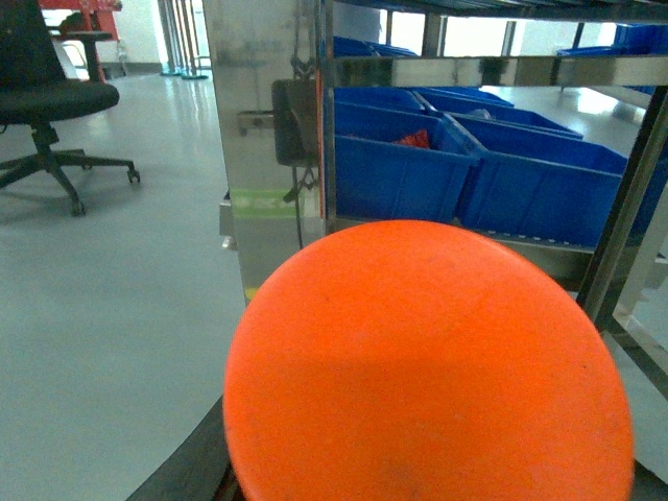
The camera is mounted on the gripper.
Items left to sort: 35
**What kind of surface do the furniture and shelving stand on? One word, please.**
Floor

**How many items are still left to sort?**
35 items

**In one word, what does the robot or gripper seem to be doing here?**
Holding

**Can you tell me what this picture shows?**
A large, round orange object fills the foreground, with a metal rack of blue bins behind it and a black wheeled office chair off to the left on a pale floor.

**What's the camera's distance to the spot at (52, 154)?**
About 1714 mm.

